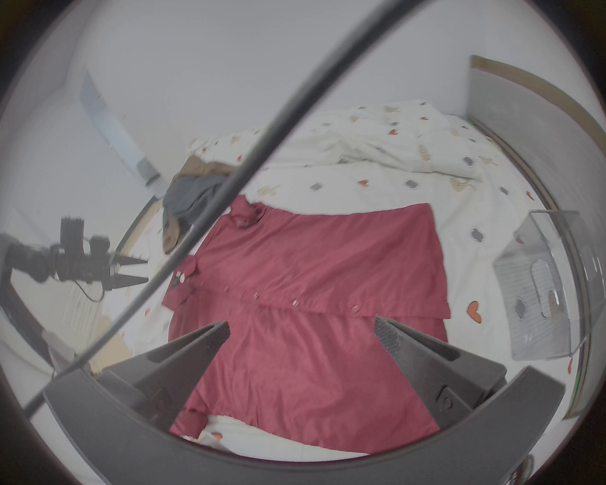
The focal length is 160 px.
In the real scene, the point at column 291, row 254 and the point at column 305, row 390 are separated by 26 cm, point to point.
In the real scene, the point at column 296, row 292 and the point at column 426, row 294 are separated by 23 cm, point to point.
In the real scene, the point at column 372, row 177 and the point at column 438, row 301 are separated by 38 cm, point to point.
